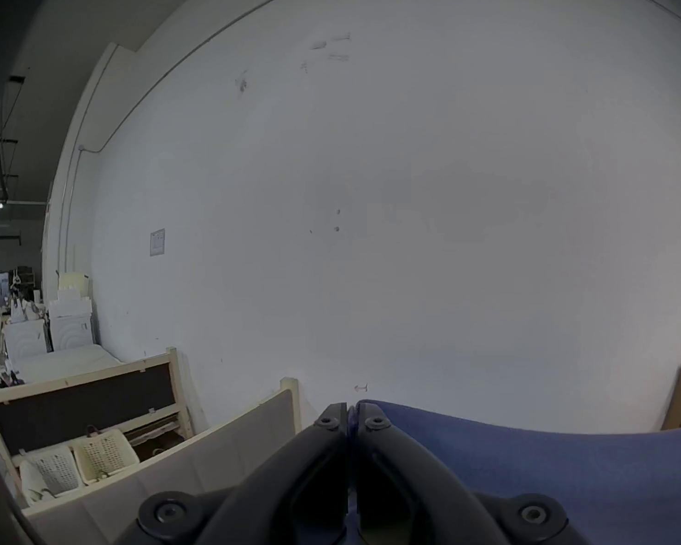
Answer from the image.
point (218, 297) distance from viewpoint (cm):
112
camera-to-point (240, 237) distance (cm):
106
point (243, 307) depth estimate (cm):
105
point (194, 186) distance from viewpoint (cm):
123
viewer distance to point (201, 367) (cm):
120
